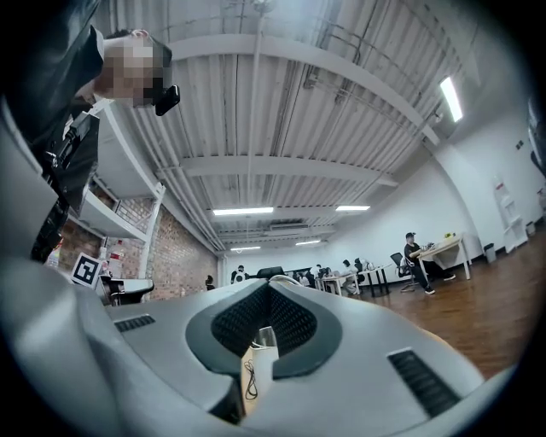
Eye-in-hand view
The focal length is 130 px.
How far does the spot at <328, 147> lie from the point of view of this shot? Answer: Roughly 1.97 meters.
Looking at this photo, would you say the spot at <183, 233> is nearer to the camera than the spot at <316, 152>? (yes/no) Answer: No.
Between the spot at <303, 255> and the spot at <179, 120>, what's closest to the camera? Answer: The spot at <179, 120>.
